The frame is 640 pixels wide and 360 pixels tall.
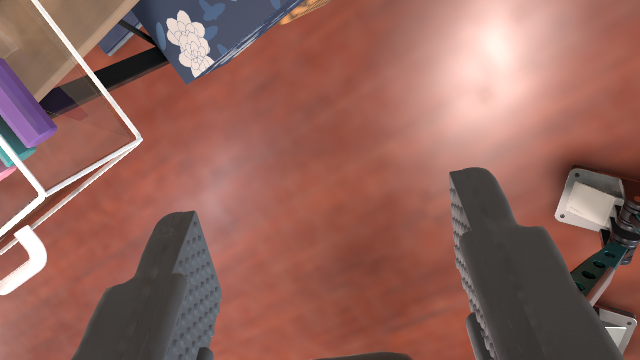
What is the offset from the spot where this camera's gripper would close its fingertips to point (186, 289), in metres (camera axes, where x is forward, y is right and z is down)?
(-0.028, -0.031, 0.009)

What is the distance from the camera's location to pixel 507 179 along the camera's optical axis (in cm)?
116.2

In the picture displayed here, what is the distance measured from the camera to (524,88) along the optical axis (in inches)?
42.58

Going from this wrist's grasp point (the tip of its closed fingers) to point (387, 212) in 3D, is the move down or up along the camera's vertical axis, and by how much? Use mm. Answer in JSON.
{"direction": "down", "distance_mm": 55}

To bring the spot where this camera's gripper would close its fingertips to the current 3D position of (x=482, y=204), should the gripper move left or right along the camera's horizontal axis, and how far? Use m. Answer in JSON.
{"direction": "right", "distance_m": 0.033}

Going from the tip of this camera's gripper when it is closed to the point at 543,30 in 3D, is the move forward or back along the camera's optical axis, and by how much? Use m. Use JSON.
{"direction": "forward", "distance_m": 0.873}

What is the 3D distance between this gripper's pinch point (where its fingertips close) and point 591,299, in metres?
0.821

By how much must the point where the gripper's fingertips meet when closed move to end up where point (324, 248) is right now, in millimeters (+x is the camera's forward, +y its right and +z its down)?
(1226, 8, 144)

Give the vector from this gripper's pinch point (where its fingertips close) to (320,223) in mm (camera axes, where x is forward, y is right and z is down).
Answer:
(1201, -1, 84)

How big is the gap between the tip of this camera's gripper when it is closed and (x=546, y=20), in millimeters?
990

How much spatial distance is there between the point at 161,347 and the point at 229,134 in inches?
49.33

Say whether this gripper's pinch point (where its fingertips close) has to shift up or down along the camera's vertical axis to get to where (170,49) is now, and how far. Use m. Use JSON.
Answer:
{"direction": "up", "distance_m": 0.157}

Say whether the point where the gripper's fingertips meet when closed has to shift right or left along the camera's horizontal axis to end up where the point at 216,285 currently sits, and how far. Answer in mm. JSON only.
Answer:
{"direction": "left", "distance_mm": 30}

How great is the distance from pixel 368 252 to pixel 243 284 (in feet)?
1.194

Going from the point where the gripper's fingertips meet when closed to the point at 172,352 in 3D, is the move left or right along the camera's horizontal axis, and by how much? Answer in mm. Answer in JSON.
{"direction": "left", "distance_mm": 32}

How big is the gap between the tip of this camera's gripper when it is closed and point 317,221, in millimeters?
1204

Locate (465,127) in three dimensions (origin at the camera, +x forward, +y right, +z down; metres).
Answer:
(1.149, 0.280, -0.101)

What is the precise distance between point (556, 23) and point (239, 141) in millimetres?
693

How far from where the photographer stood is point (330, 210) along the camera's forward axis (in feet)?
4.378

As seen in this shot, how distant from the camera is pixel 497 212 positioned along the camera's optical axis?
127mm
